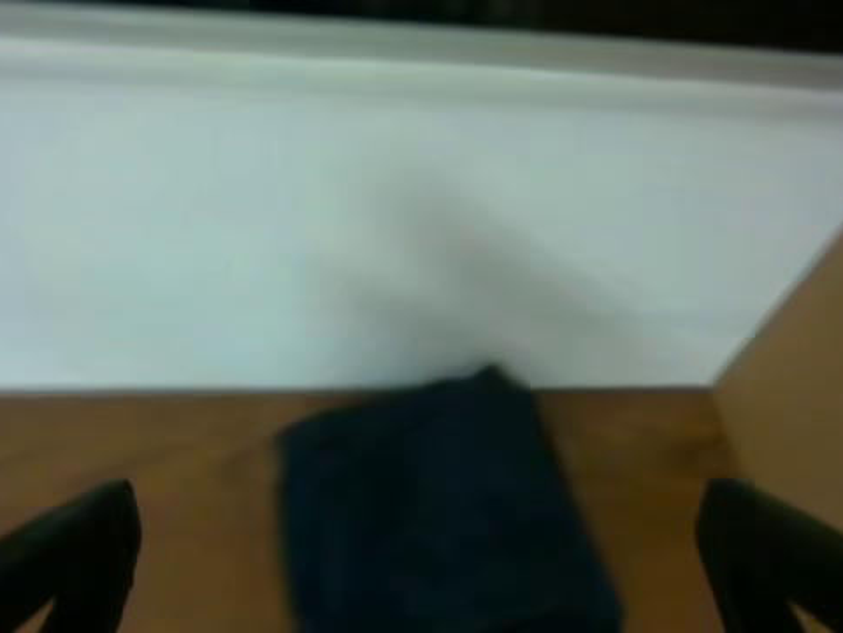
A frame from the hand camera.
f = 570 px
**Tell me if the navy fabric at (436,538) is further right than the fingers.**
Yes.

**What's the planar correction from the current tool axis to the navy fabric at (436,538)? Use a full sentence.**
The sideways and vertical offset from the gripper's axis to the navy fabric at (436,538) is 0.018 m to the right and 0.301 m down.

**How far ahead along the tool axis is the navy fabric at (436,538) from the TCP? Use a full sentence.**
The axial distance from the jaws to the navy fabric at (436,538) is 0.287 m.

